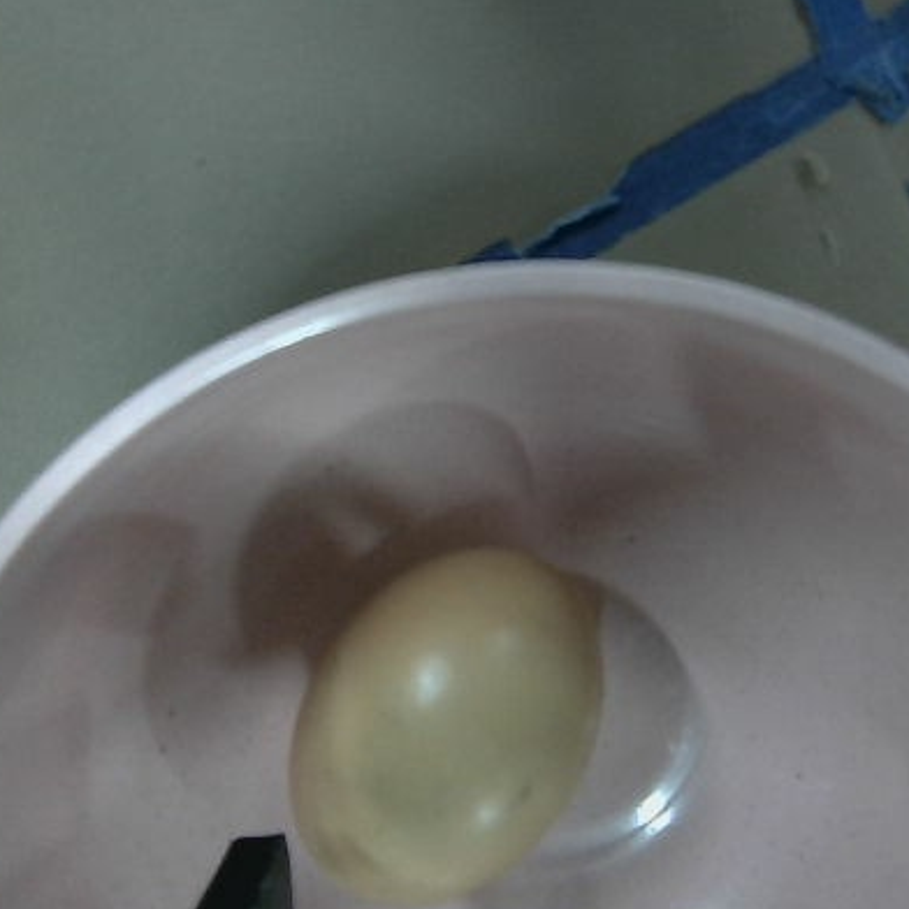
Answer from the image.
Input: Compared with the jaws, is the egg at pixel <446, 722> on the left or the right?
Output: left
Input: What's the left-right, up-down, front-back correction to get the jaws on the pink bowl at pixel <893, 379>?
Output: right 3.9 cm, up 7.2 cm and back 0.3 cm
